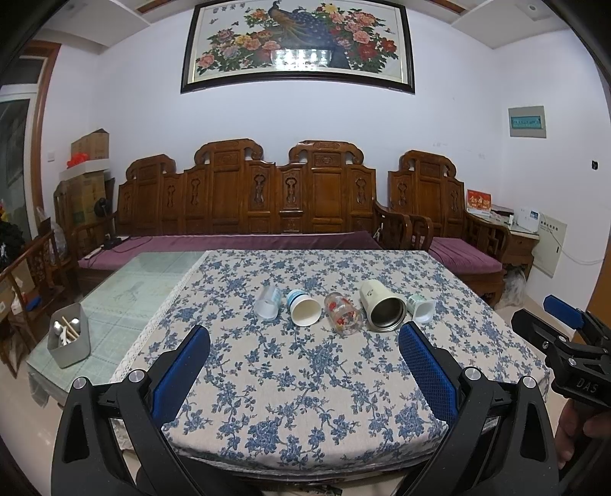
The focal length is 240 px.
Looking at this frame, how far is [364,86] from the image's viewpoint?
1.352 m

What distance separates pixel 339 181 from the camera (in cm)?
156.4

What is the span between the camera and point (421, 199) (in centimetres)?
158.3

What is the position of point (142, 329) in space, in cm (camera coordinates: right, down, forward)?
(-41.2, 17.9, 46.9)

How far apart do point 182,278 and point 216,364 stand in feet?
1.397

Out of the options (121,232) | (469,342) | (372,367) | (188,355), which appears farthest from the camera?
(121,232)

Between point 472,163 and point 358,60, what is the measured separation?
126.5 centimetres

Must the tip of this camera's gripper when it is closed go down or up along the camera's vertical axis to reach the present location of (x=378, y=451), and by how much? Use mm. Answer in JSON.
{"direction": "down", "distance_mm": 253}

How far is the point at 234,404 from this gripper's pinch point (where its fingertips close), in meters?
0.308

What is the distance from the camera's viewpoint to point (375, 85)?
1341mm

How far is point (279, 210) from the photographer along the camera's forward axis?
1.588 meters

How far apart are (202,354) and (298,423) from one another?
28.9cm

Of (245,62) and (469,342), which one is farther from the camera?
(245,62)

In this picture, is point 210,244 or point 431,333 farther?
point 210,244

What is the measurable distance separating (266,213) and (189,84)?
1258 mm

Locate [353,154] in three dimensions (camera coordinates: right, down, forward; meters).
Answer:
(0.342, -0.738, 1.520)

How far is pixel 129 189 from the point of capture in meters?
1.509

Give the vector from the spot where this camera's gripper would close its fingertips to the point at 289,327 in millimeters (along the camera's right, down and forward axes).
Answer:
(-37, 124, 394)

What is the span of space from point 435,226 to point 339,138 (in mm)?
981

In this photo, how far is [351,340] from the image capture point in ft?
1.591

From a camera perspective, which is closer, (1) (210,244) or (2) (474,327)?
(2) (474,327)

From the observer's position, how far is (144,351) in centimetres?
40.1

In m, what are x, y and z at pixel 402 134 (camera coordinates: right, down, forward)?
(0.732, -0.942, 1.486)

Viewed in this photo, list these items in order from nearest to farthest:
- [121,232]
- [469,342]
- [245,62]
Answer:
[469,342] → [245,62] → [121,232]

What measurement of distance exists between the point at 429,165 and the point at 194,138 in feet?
5.943

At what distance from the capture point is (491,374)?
1.105ft

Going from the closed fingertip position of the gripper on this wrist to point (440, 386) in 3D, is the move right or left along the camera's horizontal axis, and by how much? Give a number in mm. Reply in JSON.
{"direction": "right", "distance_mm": 51}
